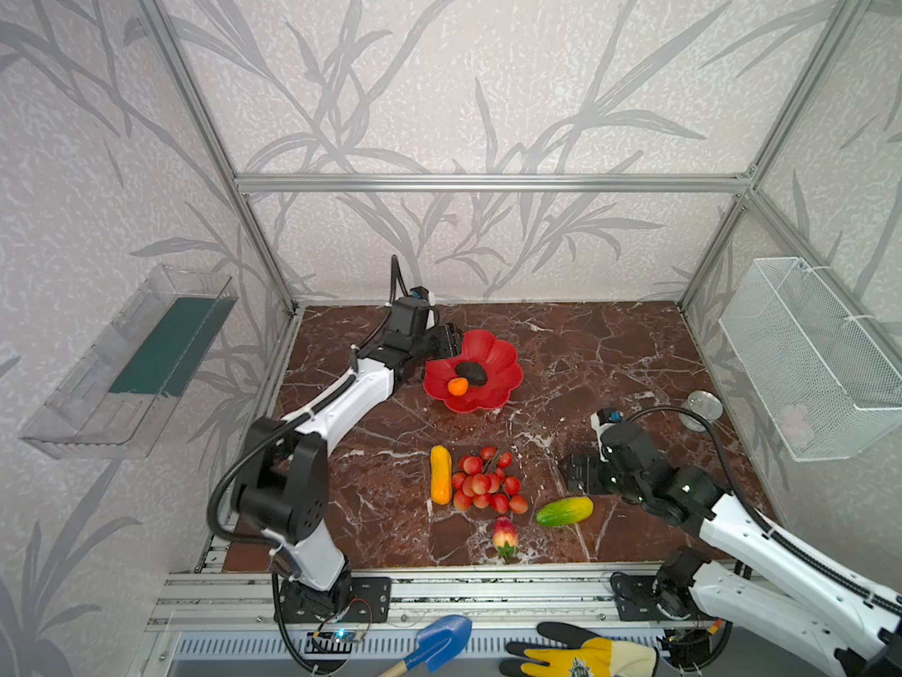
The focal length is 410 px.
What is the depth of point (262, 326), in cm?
113.8
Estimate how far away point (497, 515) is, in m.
0.847
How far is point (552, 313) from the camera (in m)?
1.224
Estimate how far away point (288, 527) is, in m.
0.468
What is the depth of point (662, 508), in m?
0.558
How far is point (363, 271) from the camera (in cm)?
119.4
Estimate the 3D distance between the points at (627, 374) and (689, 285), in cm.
37.2
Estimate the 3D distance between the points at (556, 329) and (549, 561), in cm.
59.9
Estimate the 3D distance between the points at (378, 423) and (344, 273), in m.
0.462
